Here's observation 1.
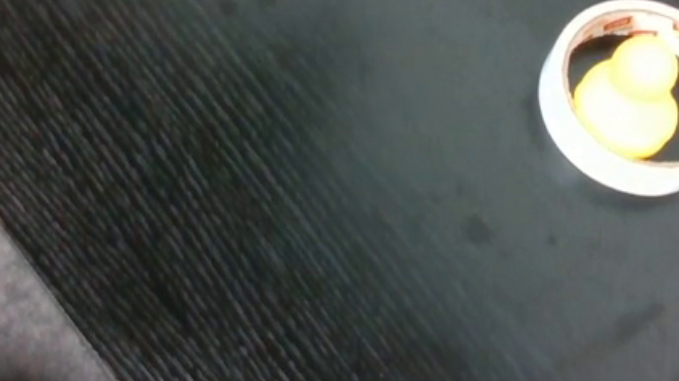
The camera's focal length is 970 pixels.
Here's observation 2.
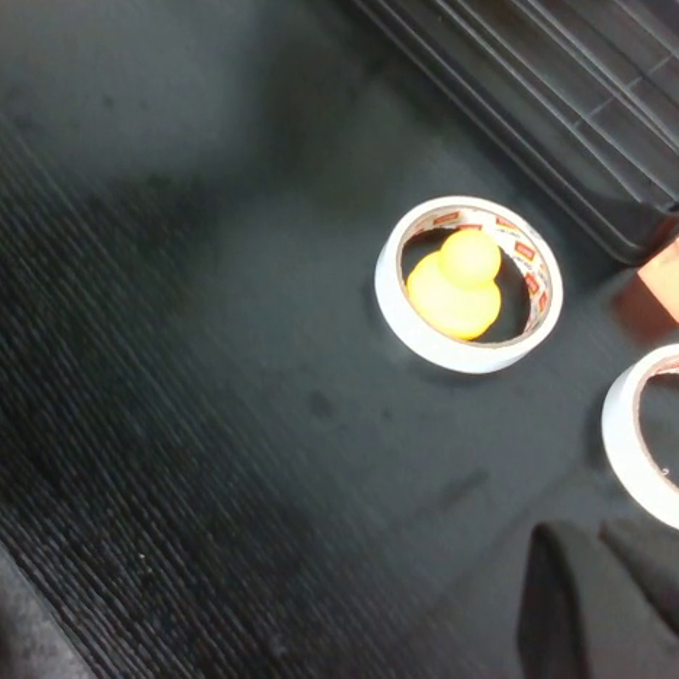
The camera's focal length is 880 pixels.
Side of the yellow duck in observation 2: right.
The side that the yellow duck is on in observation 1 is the right.
